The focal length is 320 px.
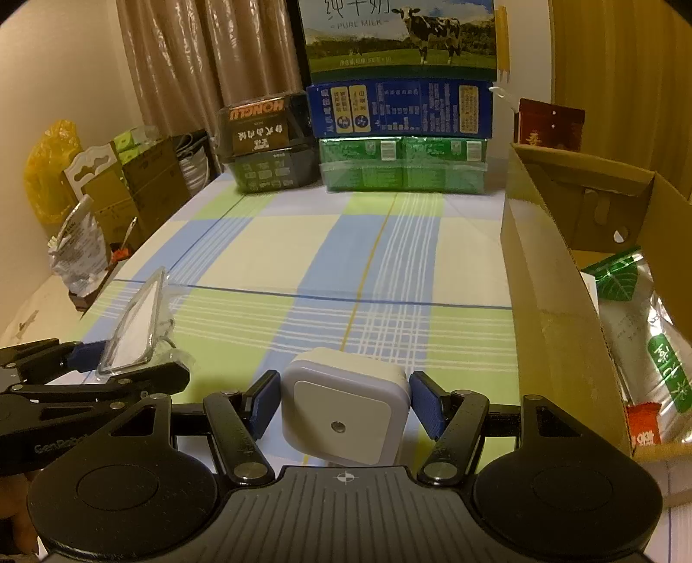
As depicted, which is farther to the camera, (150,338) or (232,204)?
(232,204)

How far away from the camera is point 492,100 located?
34.2 centimetres

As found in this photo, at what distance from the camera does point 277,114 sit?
0.431m

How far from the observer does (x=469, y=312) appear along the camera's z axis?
0.278 metres

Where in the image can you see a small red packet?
[645,427]

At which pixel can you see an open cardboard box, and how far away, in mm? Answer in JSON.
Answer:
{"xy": [558, 312], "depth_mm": 143}

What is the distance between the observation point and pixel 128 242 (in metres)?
0.925

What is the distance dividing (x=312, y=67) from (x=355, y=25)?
8.8 centimetres

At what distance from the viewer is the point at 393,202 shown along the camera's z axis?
0.446 m

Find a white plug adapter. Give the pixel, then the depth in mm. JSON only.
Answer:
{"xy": [344, 405], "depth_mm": 121}

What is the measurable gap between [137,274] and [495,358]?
46.9cm

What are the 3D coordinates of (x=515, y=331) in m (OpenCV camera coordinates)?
(0.146, 0.027, 0.247)

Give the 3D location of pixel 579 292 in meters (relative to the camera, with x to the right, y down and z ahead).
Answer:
(0.107, -0.003, 0.118)

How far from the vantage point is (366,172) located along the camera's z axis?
457 millimetres

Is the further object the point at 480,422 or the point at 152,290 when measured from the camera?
the point at 152,290

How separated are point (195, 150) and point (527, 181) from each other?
1.357 metres

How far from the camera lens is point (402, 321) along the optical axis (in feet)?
0.926

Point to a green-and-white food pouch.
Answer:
[640,329]

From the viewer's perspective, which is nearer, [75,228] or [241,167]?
[241,167]

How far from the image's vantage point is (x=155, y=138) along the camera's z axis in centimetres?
105.9

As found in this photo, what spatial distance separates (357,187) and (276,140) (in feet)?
0.487
